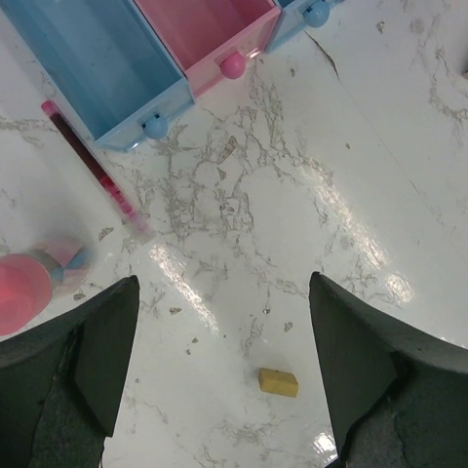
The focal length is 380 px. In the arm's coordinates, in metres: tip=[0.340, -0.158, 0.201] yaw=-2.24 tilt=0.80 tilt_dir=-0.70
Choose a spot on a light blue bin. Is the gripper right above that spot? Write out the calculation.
Light blue bin: pixel (98, 49)
Where the gripper would land: (218, 239)
Gap right in the picture: about -0.096 m
Gap up in the picture: about 0.157 m
Picture right, in the arm's axes = (cos(yaw), sin(yaw)) = (cos(-2.24), sin(-2.24)) = (-0.620, -0.784)
Picture up, in the arm's axes = (-sin(yaw), cos(yaw)) = (0.784, -0.620)
Move = gap right * picture right + gap up * picture up = -0.096 * (-0.620, -0.784) + 0.157 * (0.784, -0.620) = (0.183, -0.022) m
New position = tip + move = (0.340, -0.158) + (0.183, -0.022) = (0.523, -0.180) m
Length of the move = sqrt(0.183^2 + (-0.022)^2) = 0.184 m
Lined up (within 0.02 m)? 0.184 >= 0.02, so no
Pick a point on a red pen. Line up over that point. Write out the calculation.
Red pen: pixel (49, 106)
Where the gripper would land: (218, 239)
Gap right in the picture: about -0.137 m
Gap up in the picture: about 0.111 m
Picture right, in the arm's axes = (cos(yaw), sin(yaw)) = (cos(-2.24), sin(-2.24)) = (-0.620, -0.784)
Picture up, in the arm's axes = (-sin(yaw), cos(yaw)) = (0.784, -0.620)
Move = gap right * picture right + gap up * picture up = -0.137 * (-0.620, -0.784) + 0.111 * (0.784, -0.620) = (0.172, 0.039) m
New position = tip + move = (0.340, -0.158) + (0.172, 0.039) = (0.512, -0.119) m
Length of the move = sqrt(0.172^2 + 0.039^2) = 0.176 m
Lined up already (within 0.02 m)? 0.176 >= 0.02, so no
